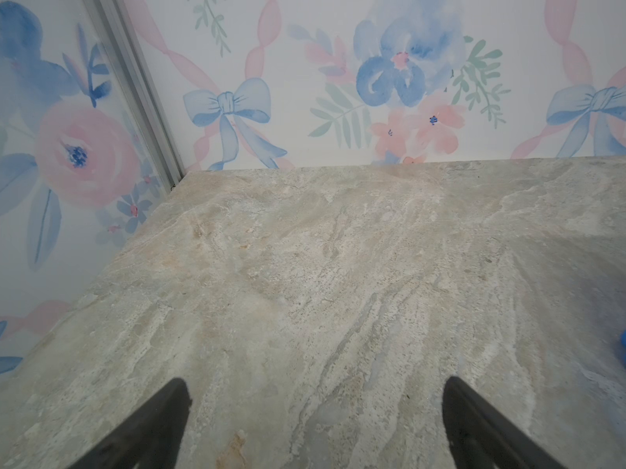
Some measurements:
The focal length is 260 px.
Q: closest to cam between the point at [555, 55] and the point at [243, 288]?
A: the point at [243, 288]
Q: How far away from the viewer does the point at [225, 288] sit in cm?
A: 26.2 centimetres
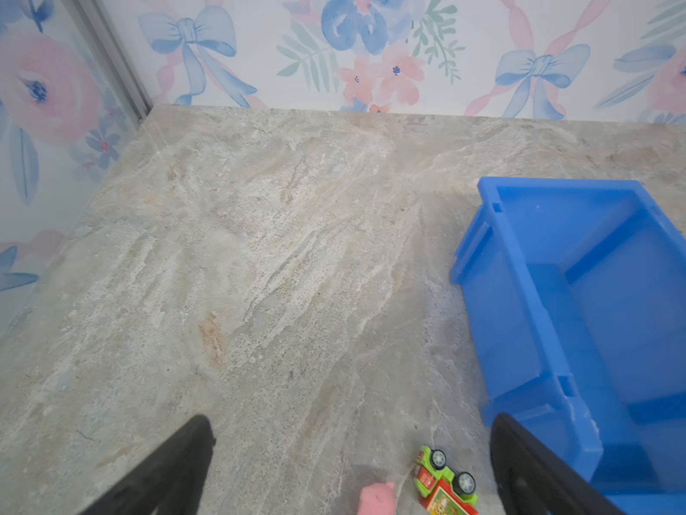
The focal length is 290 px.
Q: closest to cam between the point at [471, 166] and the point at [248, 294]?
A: the point at [248, 294]
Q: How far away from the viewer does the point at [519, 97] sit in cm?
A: 50.4 centimetres
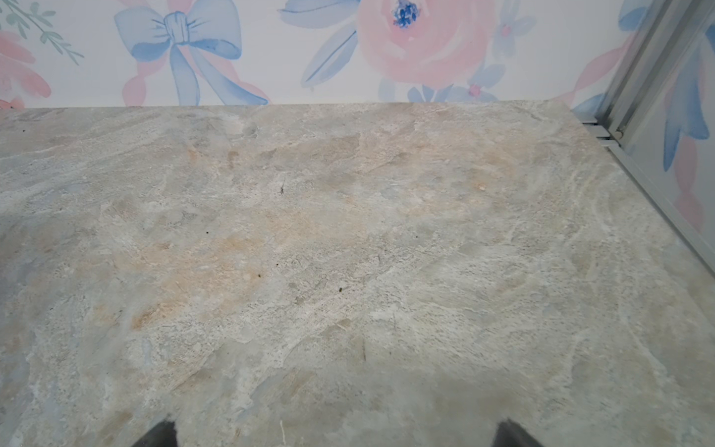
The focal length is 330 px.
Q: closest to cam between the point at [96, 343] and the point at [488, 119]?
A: the point at [96, 343]
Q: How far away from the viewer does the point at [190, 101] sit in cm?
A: 42.1 centimetres
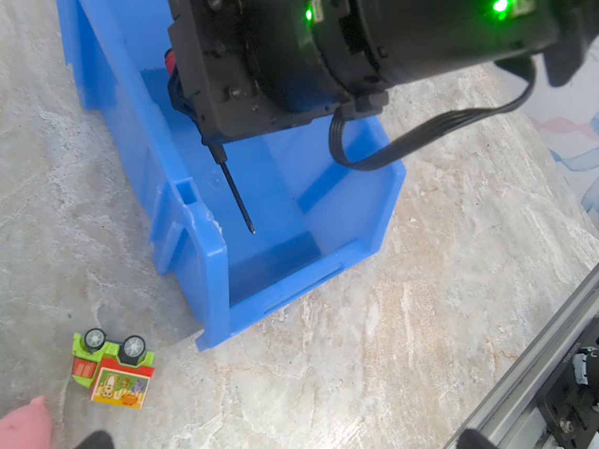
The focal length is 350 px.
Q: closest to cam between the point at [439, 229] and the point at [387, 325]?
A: the point at [387, 325]
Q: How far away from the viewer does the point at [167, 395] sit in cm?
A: 22.6 centimetres
